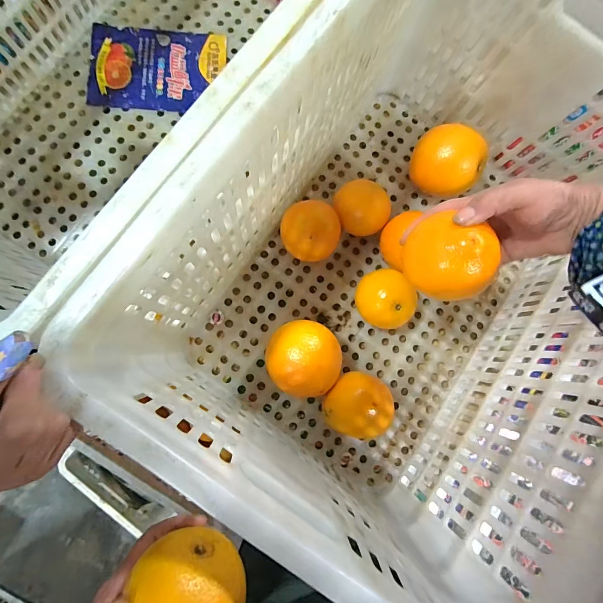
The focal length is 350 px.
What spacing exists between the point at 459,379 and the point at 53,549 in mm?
1430

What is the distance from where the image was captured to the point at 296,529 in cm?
24.2

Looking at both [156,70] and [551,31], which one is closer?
[551,31]

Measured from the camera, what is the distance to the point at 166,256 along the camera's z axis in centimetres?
27.5

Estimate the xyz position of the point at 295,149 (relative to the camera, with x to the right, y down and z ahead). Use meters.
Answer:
(-0.007, -0.170, 0.393)

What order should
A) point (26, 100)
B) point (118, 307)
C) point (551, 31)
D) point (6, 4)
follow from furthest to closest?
1. point (26, 100)
2. point (6, 4)
3. point (551, 31)
4. point (118, 307)

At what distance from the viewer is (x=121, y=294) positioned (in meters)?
0.251

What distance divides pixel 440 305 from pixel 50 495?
4.627ft

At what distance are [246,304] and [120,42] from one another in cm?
47.0

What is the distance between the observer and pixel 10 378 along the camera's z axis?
19.7 cm

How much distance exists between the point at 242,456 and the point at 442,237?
0.254 meters

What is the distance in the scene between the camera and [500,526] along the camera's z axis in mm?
333

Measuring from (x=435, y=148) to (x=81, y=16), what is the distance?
1.911 feet

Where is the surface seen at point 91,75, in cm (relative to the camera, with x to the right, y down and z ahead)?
(-33.2, -35.8, 55.6)

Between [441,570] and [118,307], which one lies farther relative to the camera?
[441,570]

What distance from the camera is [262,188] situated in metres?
0.378

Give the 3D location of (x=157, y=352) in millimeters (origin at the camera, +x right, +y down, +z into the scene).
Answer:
(-167, 60, 409)

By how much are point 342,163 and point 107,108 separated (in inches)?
15.02

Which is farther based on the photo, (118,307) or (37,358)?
(118,307)

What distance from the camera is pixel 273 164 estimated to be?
36.3 centimetres

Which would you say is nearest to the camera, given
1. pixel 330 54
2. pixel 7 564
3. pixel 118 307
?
pixel 118 307

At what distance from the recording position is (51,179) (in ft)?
1.741

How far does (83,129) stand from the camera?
54.4cm
